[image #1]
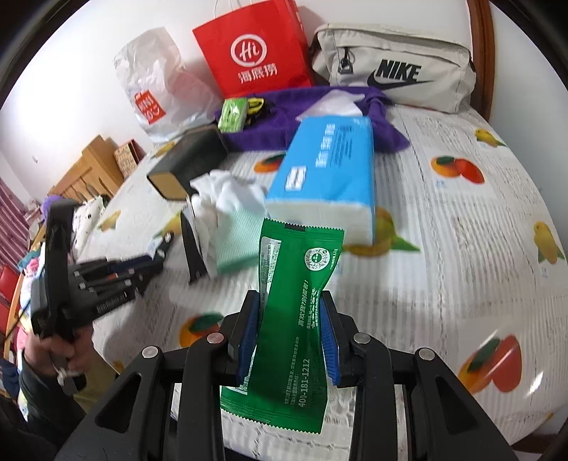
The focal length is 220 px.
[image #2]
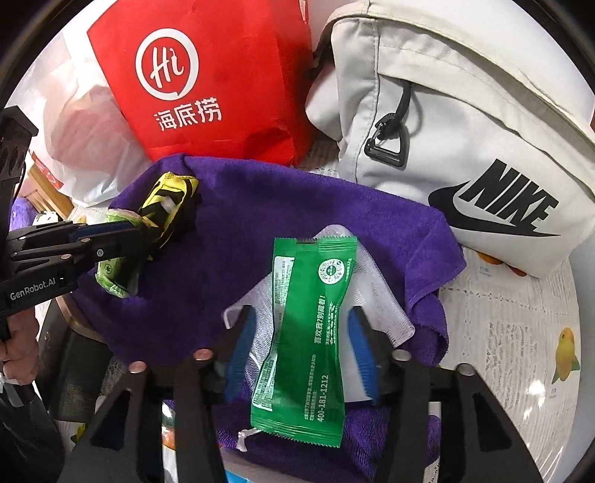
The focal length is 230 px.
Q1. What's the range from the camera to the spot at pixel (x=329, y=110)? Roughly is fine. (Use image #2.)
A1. approx. 175 millimetres

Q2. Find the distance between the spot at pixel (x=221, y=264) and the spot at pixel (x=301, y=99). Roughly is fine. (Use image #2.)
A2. approx. 175 millimetres

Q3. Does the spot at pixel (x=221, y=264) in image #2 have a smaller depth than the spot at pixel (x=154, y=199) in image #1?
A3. yes

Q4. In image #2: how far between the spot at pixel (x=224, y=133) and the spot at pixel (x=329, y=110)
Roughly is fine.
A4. approx. 109 millimetres

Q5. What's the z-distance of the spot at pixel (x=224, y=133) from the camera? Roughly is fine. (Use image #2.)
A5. approx. 204 millimetres

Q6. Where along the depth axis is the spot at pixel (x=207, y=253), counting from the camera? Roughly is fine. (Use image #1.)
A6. approx. 211 millimetres

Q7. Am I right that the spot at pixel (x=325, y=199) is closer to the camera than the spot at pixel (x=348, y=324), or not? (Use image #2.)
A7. no

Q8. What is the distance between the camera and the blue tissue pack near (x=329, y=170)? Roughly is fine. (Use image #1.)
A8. approx. 174 millimetres

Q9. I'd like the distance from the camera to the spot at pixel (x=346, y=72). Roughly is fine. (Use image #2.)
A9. approx. 131 millimetres

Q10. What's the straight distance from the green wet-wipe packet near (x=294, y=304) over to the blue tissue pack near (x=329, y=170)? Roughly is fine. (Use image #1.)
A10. approx. 116 millimetres

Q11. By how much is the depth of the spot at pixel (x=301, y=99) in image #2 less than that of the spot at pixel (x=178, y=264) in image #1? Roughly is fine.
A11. 46 millimetres

